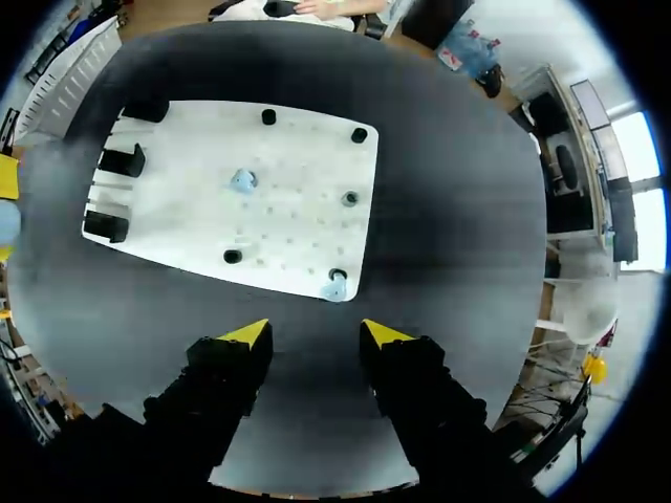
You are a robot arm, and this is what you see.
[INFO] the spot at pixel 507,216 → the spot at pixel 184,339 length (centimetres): 40.1
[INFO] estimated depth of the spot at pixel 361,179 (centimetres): 18.2
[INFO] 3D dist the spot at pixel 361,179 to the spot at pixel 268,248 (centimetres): 9.5
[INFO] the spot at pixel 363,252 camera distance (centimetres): 17.9
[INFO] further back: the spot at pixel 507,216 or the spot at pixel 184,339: spot at pixel 507,216
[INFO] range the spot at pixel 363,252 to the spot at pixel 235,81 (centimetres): 21.8
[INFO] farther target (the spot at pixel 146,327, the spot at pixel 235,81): spot at pixel 235,81
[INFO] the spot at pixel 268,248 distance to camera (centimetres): 16.7
